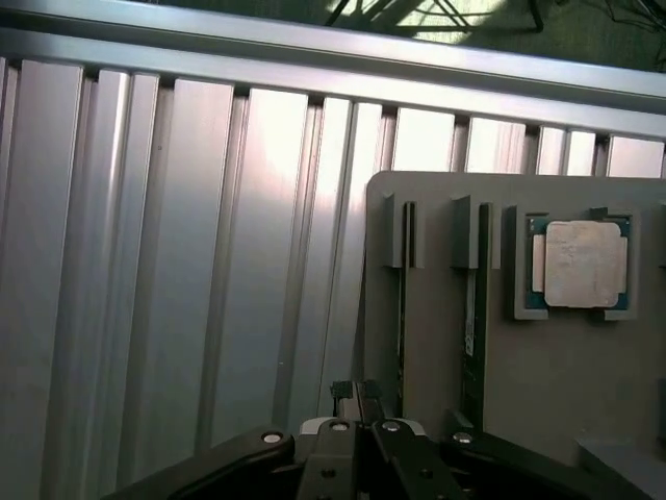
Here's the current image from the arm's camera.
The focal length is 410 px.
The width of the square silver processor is 4.8 cm.
